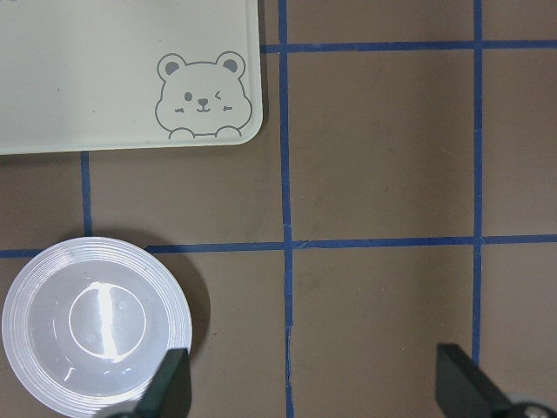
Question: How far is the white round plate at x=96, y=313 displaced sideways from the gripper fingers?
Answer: Left by 9.5 in.

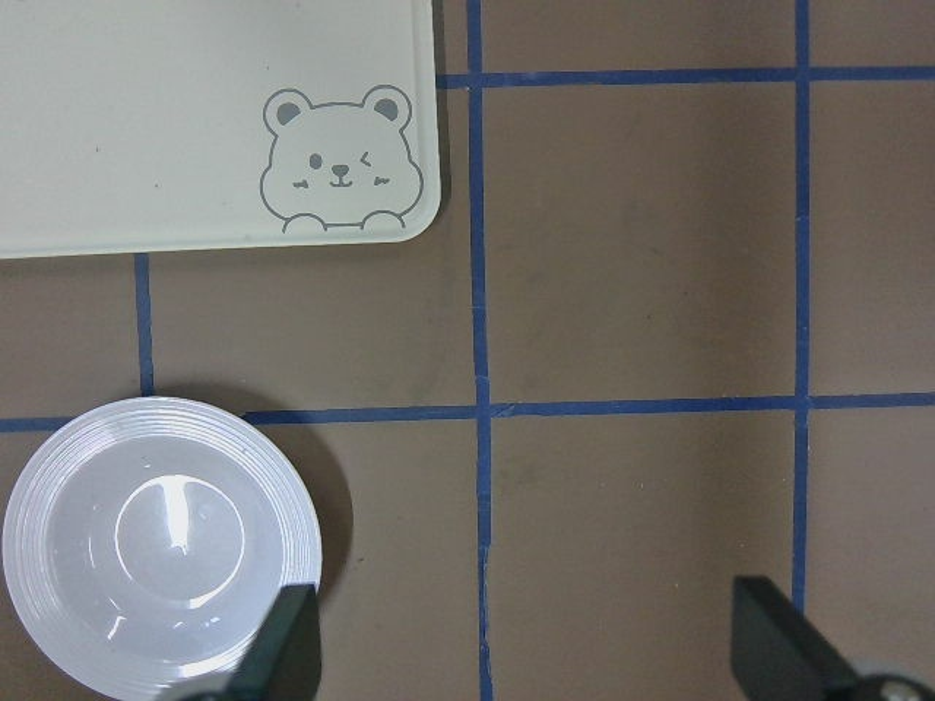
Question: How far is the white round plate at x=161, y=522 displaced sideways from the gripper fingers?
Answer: Left by 9.5 in.

